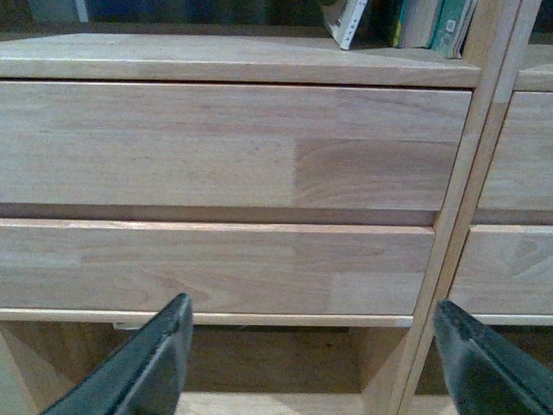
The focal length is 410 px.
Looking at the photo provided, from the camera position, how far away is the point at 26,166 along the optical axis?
42.1cm

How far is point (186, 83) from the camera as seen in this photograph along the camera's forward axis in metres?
0.384

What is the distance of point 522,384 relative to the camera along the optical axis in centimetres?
7.0

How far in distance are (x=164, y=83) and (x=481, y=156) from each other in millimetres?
318

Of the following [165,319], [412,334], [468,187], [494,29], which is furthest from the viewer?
[412,334]

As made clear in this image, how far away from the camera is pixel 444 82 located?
38.2 centimetres

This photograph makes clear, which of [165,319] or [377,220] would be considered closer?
[165,319]

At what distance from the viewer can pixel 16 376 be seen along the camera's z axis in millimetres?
587

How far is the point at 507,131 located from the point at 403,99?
11.3 cm

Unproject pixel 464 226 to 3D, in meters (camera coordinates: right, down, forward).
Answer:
(0.211, 0.022, 0.461)

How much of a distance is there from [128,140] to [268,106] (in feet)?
0.463

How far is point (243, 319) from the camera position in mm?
526

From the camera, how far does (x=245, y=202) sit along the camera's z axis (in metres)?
0.443

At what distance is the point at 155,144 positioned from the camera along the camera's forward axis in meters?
0.408

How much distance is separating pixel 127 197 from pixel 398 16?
0.356 meters

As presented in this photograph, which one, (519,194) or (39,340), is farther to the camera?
(39,340)

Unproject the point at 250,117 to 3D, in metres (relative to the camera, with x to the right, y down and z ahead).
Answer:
(-0.025, -0.085, 0.394)

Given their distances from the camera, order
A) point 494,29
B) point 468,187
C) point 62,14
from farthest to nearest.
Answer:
1. point 62,14
2. point 468,187
3. point 494,29

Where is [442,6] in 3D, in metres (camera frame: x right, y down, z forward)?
(0.176, -0.212, 0.443)

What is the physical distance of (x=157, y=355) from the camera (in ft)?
0.246

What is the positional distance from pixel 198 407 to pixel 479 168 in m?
0.661

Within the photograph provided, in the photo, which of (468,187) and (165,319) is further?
(468,187)

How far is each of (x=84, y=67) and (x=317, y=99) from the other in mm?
214
